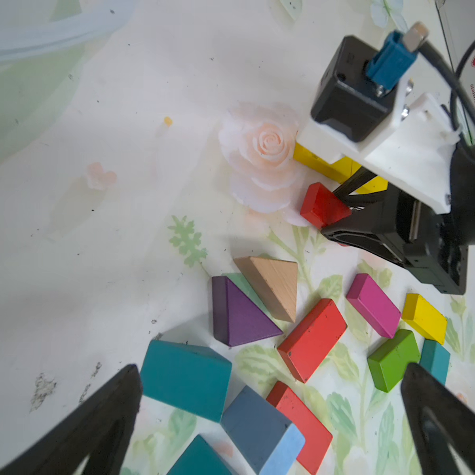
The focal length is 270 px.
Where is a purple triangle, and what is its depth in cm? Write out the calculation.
Pixel: (240, 321)
Edge pixels: (214, 337), (252, 300)
Span in the image = sqrt((252 - 214)**2 + (337 - 300)**2) = 53 px
Real span ~ 3.7 cm
Distance = focal length * real span / span in the image = 270 * 3.7 / 53 = 18.8 cm
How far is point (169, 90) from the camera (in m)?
0.20
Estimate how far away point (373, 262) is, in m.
0.29
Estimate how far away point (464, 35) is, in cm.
43.5
